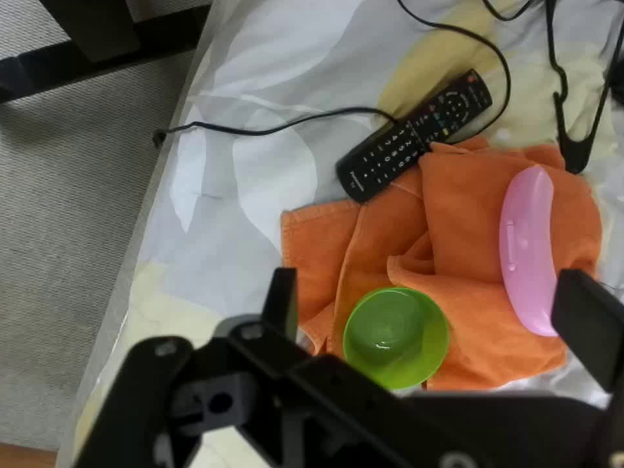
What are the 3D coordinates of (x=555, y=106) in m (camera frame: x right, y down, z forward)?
(0.313, -0.163, 0.600)

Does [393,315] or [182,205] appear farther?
[393,315]

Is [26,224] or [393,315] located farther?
[26,224]

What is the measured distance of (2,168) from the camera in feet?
3.523

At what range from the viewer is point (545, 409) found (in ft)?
0.295

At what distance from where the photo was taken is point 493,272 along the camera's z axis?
499 millimetres

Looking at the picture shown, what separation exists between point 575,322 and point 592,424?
7.1 cm

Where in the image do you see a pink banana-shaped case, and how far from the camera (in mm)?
[528, 250], 469 mm

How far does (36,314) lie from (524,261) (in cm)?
108.0

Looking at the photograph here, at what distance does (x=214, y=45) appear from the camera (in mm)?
555

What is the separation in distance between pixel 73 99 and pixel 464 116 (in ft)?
2.953

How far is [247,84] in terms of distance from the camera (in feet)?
1.676

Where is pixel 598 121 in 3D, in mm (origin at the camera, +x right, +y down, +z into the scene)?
(384, -151, 623)

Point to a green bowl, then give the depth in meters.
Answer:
(396,338), 0.573 meters

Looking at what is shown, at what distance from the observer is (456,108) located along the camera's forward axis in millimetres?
548

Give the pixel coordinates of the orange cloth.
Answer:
(461,214)

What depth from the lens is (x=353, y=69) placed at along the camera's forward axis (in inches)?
20.74

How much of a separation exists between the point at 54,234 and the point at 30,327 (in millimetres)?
221

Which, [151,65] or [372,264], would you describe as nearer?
[372,264]

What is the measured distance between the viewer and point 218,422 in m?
0.117
